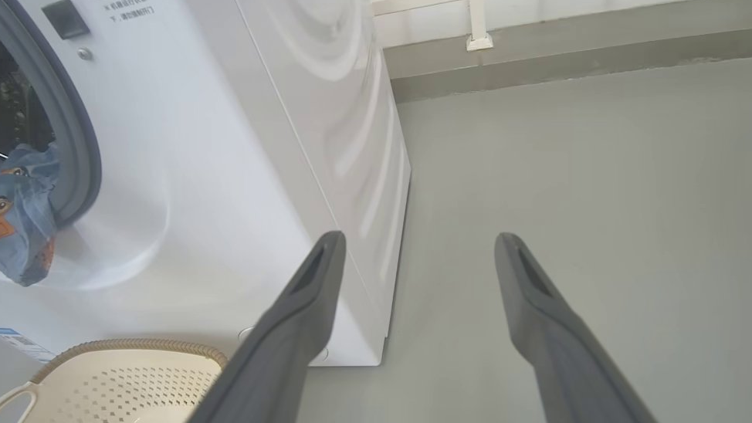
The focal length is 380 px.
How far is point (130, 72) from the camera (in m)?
0.24
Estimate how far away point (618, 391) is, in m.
0.06
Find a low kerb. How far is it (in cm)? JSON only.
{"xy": [610, 42], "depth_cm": 96.2}
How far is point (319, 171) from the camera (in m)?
0.36
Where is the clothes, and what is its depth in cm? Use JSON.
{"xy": [15, 214], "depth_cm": 36.1}
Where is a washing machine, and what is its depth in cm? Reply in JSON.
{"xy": [240, 97], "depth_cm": 25.4}
